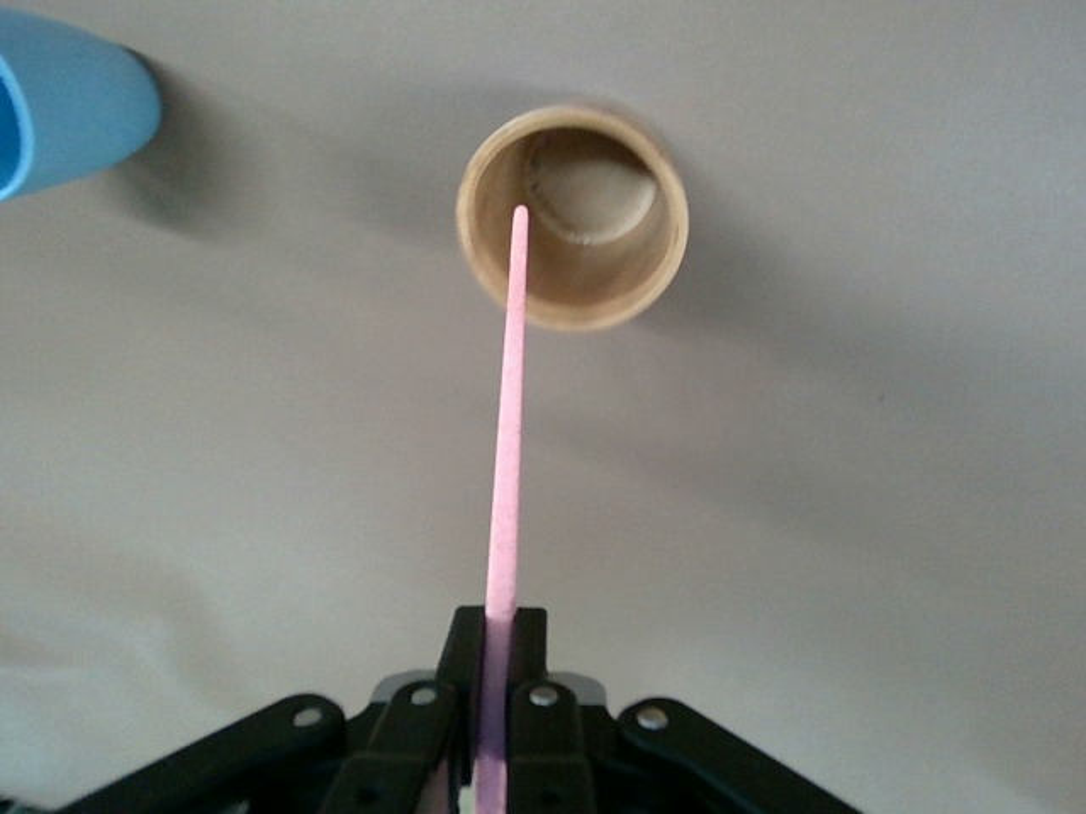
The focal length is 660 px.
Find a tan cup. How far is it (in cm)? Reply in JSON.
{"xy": [598, 182], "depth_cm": 33.4}
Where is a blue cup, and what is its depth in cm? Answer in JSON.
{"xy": [80, 105], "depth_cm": 29.4}
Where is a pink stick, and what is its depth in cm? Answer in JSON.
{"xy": [492, 724], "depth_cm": 13.5}
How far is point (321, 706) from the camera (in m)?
0.114
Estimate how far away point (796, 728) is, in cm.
52.4
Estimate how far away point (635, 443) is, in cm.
41.9
